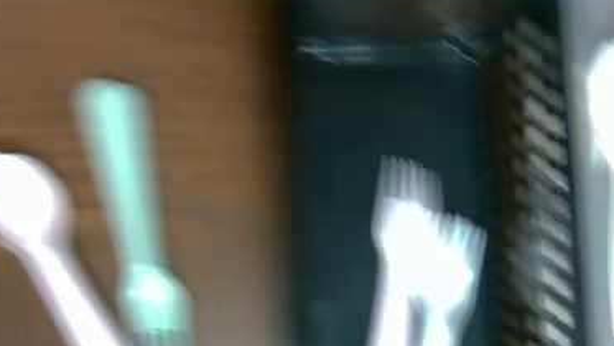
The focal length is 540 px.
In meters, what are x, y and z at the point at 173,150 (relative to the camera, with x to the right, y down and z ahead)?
(-0.073, -0.012, 0.298)

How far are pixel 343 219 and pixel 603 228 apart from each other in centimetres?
15.0

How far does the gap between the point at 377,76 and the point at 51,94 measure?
180 millimetres

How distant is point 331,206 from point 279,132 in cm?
5.1

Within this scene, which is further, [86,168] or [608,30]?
[608,30]

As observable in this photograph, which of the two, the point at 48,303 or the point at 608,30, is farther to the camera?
the point at 608,30

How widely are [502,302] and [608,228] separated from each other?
0.244 feet

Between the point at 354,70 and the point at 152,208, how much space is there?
13.6cm

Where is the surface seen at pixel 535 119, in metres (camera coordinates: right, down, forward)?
(0.127, -0.029, 0.294)

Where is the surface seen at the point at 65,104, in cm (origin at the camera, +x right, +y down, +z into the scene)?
(-13.2, -3.7, 29.7)

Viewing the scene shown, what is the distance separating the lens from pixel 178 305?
11.43 inches

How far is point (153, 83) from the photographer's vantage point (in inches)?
11.83

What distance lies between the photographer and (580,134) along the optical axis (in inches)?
11.68

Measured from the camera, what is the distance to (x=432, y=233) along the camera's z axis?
29.9cm

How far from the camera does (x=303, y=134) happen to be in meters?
0.301

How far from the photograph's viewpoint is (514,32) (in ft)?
1.007

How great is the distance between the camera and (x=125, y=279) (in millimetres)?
291

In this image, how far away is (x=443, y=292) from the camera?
29.7 cm

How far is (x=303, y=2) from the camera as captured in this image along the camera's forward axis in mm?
307

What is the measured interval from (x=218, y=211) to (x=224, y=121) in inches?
1.98
